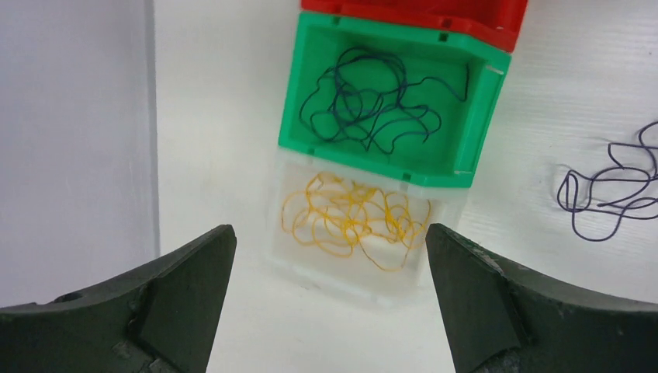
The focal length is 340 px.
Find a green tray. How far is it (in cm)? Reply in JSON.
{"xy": [428, 43], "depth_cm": 26.0}
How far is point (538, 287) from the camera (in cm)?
7.7
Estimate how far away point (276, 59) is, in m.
0.385
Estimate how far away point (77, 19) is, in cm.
37.5
